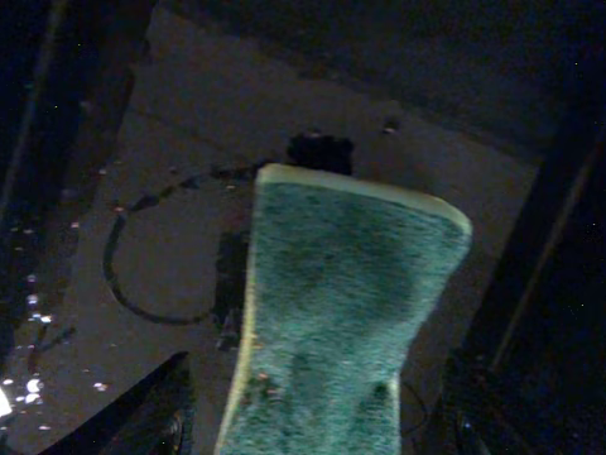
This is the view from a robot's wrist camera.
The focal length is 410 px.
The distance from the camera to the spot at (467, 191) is 12.8 centimetres.
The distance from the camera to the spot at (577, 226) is 12.3 centimetres.
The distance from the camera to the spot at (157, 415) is 7.4 centimetres.
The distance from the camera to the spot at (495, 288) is 13.2 centimetres.
